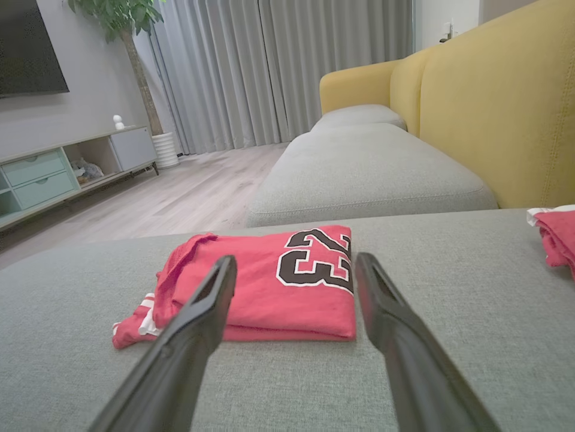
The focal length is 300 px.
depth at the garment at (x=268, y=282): 26.1 cm
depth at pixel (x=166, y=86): 378.8 cm
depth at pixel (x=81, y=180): 234.3 cm
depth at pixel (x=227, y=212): 169.7 cm
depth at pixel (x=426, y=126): 132.0 cm
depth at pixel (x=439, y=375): 5.9 cm
